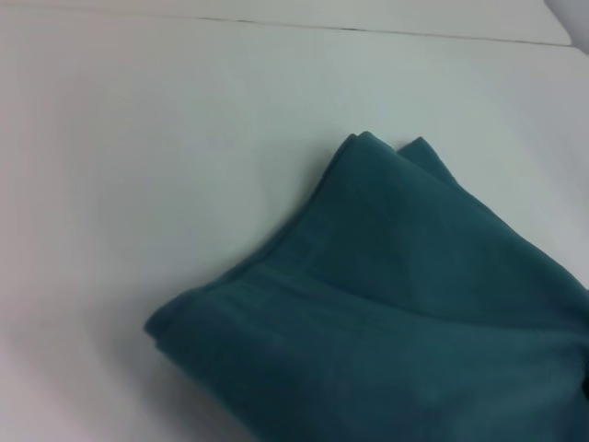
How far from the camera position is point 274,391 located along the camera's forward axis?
0.229m

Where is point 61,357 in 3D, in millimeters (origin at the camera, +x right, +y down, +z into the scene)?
(-87, 51, 216)

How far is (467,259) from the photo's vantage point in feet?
1.086

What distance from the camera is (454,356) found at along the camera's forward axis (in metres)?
0.286

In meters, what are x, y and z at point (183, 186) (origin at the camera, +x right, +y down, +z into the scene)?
(-0.054, -0.020, 0.291)

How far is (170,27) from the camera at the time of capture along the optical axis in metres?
0.353

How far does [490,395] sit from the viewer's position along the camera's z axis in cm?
28.5

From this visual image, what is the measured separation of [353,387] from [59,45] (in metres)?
0.229

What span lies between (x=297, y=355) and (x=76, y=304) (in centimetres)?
9.4

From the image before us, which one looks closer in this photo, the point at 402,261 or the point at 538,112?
the point at 402,261

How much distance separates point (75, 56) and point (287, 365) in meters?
0.197

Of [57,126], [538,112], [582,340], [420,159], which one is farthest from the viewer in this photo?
[538,112]

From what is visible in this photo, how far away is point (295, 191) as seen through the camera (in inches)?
13.08

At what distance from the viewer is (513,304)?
1.086 ft

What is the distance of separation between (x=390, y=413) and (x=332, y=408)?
0.100ft

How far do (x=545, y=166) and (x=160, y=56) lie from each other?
1.199ft

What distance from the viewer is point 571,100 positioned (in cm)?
64.2

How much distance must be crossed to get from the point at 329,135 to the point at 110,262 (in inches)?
7.30

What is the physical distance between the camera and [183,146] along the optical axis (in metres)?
0.305

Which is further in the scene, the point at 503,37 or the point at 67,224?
the point at 503,37

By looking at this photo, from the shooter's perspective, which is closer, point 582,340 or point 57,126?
point 57,126

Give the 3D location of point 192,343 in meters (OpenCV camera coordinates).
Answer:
(-0.038, 0.048, 0.226)

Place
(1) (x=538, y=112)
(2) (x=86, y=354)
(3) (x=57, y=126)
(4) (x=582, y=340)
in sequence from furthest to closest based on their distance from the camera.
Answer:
(1) (x=538, y=112), (4) (x=582, y=340), (3) (x=57, y=126), (2) (x=86, y=354)
